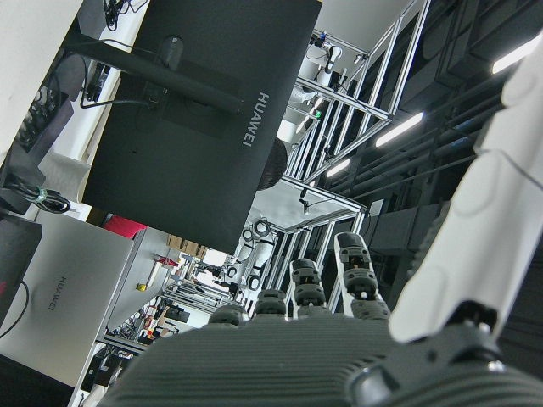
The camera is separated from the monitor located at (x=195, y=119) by 75.1 cm.
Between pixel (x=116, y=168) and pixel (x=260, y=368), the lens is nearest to pixel (x=260, y=368).
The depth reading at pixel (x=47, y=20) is 49.7 cm.
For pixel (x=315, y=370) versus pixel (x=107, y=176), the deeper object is pixel (x=107, y=176).
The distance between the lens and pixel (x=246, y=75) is 75.5 cm.
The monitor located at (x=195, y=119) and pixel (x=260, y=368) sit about 71.1 cm from each other.
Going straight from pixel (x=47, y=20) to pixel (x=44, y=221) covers 45.4 cm.
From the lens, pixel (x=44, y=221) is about 81.2 cm away.
